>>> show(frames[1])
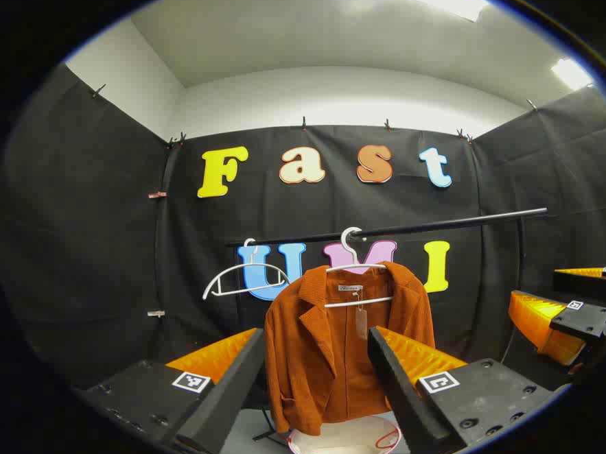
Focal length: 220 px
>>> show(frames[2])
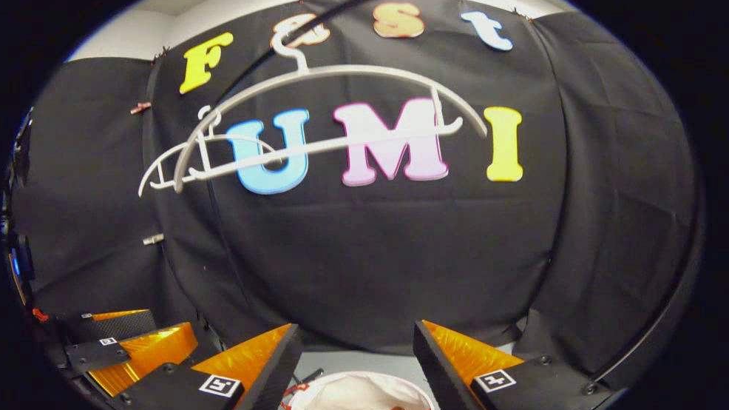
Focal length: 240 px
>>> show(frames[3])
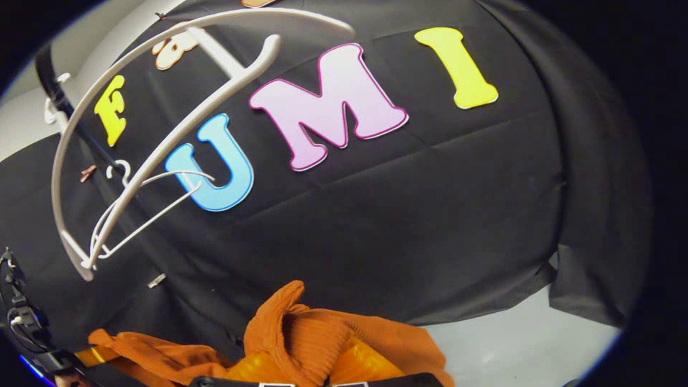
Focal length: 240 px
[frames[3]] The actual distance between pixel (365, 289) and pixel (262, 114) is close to 73 cm.
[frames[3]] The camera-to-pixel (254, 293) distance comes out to 79 cm.
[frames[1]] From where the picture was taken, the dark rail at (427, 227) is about 37 cm away.
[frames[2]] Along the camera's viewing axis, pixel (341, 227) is 79 cm out.
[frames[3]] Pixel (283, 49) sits 52 cm from the camera.
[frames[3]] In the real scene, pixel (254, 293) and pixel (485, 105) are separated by 111 cm, point to point.
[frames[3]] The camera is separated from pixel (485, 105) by 53 cm.
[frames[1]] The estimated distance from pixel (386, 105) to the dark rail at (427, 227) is 159 cm.
